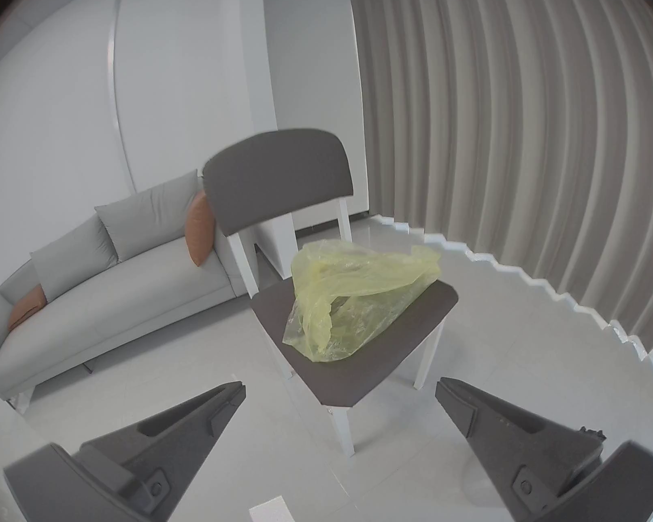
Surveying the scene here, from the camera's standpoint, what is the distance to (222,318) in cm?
112.9

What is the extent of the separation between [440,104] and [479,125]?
33.2cm

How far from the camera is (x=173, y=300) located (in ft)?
2.860

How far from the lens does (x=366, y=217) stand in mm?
2324

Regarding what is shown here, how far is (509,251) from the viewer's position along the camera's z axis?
1115 millimetres

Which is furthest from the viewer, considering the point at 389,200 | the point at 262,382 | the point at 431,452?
the point at 389,200

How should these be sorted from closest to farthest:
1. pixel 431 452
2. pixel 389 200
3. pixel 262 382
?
1. pixel 431 452
2. pixel 262 382
3. pixel 389 200

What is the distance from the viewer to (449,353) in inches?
29.70

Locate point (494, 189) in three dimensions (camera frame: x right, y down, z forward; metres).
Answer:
(1.091, -0.499, 1.109)

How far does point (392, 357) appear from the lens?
13.04 inches

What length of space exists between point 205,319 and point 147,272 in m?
0.443

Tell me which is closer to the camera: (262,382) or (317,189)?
(317,189)

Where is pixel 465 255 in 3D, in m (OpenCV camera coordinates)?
(1.106, -0.062, 1.475)

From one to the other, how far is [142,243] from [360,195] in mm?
1949

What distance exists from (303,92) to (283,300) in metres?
1.853

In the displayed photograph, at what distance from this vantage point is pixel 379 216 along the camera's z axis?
2224 millimetres

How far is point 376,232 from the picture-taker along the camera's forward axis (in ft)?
6.636

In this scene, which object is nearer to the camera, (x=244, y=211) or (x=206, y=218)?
(x=244, y=211)

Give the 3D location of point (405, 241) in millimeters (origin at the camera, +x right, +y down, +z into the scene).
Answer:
(682, -173, 1745)

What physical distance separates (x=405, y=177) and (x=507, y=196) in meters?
0.904

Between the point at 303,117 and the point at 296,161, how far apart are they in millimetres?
1471

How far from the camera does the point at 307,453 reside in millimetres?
495
